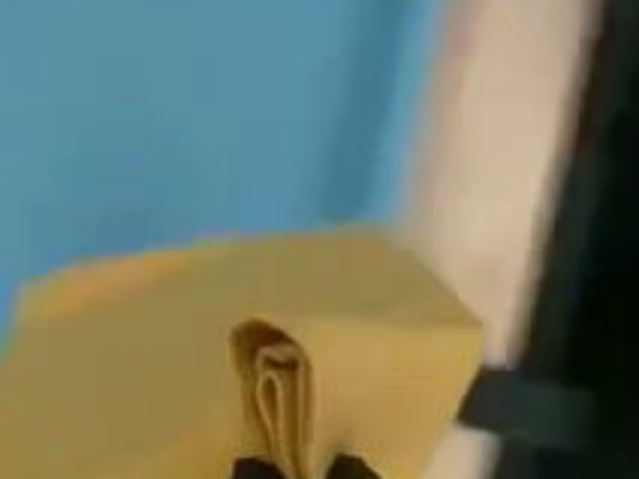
Is distance camera to the surface at (131, 58) smaller than 20 inches? Reply YES or NO. YES.
Quick check: how far is the surface at (131, 58) from the surface at (97, 25), in inches? Reply in plain English. Straight line: 0.6 inches.
Depth reading at the surface at (459, 25), in inches? Reply in plain English. About 15.1 inches from the camera.
In three-dimensional space, how far apart are the surface at (507, 218) and the surface at (513, 76), in inches? Reply in plain English. Close to 2.1 inches.
Range to the surface at (417, 411), in inches? Reply in plain English. I'd estimate 5.1 inches.
How far off is the surface at (507, 218) from whoever took this picture, in inches? Reply in plain English. The camera is 15.6 inches from the surface at (507, 218).
From where this photo was taken, how far away is the surface at (299, 64), in inches? Reply in plain English. Somewhere near 14.4 inches.
